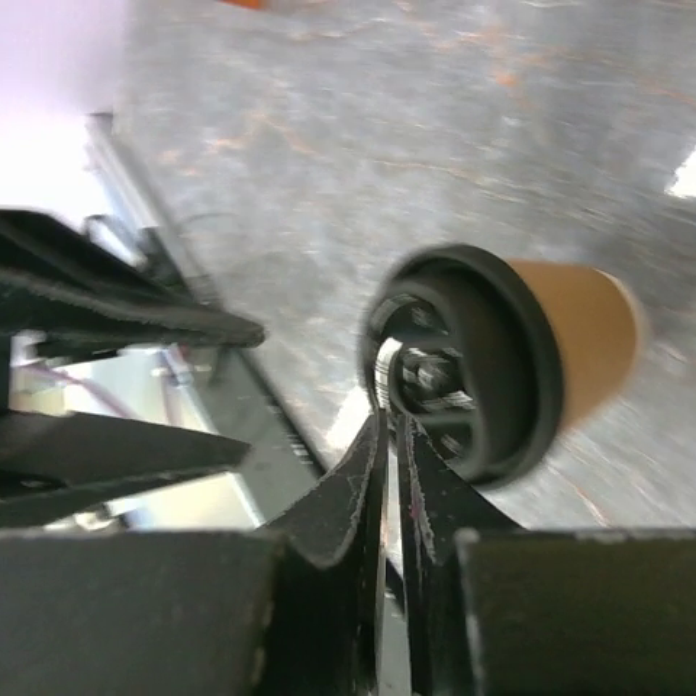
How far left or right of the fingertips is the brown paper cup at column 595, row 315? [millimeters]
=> Looks like 72 mm right.
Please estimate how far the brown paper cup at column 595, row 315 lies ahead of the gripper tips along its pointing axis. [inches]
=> Close to 2 in.
